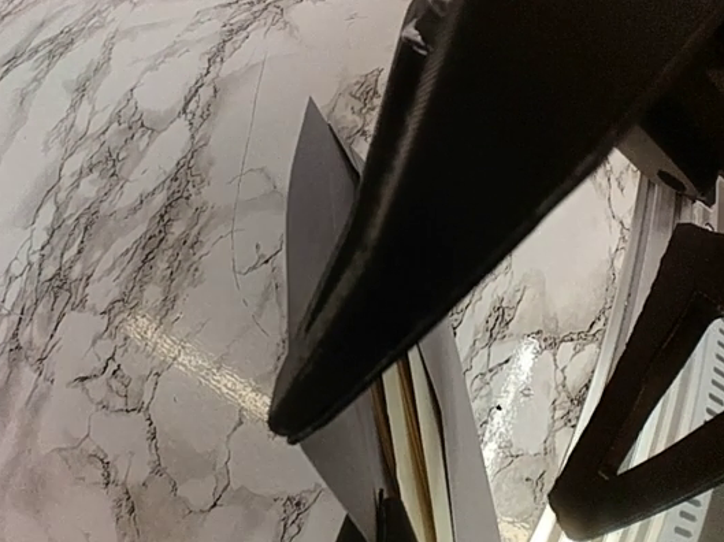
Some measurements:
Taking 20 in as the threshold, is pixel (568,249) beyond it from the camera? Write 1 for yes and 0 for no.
0
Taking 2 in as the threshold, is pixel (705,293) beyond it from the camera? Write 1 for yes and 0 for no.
1
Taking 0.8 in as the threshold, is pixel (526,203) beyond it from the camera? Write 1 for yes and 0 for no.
1
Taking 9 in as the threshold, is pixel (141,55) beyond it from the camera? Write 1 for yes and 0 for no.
1
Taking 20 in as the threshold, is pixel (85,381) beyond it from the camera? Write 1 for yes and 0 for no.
0
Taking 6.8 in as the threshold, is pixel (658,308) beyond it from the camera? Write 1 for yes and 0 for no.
0
